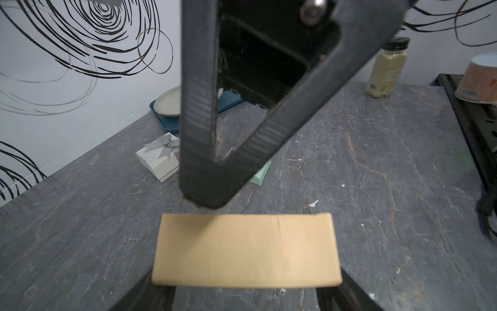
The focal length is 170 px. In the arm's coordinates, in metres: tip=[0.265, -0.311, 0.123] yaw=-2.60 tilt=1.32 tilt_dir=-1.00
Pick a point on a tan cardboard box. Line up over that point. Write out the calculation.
Tan cardboard box: at (242, 247)
Going straight down, the gripper lands at: (247, 255)
Error right in the image ≈ 0.002 m
Error up in the image ≈ -0.007 m, after correcting for the viewing angle (in raw pixels, the point is above the landing spot)
Image right, in the arm's axes = (cos(yaw), sin(yaw)) = (cos(-2.60), sin(-2.60)) = (-0.857, -0.516)
Image up, in the arm's axes = (-sin(yaw), cos(yaw)) = (0.516, -0.857)
Move = error right × image right + error up × image up = 0.002 × (-0.857, -0.516) + (-0.007) × (0.516, -0.857) = (-0.005, 0.005) m
New position = tip + move = (0.265, -0.311) + (-0.005, 0.005) = (0.260, -0.306) m
Length of the move = √((-0.005)² + 0.005²) = 0.007 m
Lined up before the move (within 0.02 m)? 0.007 < 0.02, so yes
